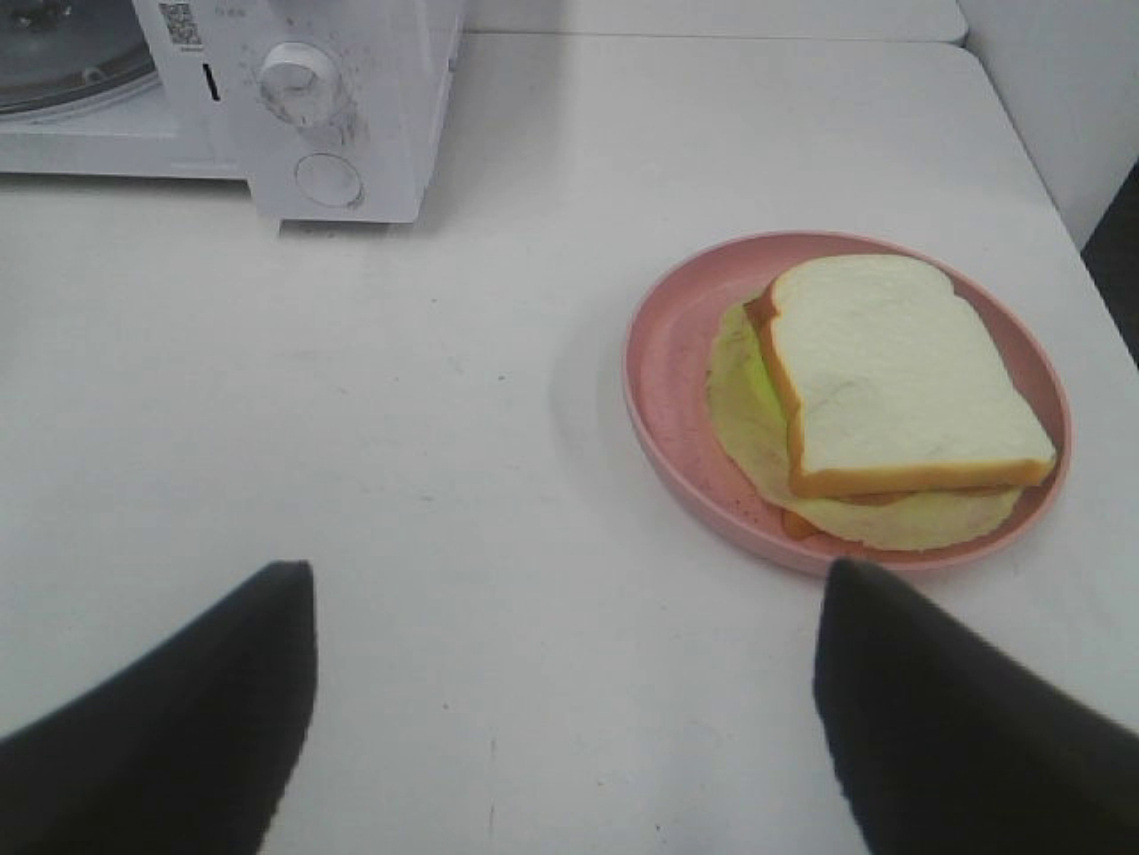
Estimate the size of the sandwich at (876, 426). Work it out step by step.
Actual size: about 14.9 cm
Endpoints: (786, 270), (945, 545)
Size in pixels = sqrt((945 - 786)^2 + (545 - 270)^2) = 318 px
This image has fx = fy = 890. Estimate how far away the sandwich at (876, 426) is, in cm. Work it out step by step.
Distance = focal length * actual size / size in pixels = 890 * 14.9 / 318 = 41.7 cm
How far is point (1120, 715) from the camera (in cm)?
35.7
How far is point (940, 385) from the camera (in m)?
0.396
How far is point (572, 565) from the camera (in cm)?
39.5
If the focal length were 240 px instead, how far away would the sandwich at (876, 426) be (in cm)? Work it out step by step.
Distance = focal length * actual size / size in pixels = 240 * 14.9 / 318 = 11.2 cm
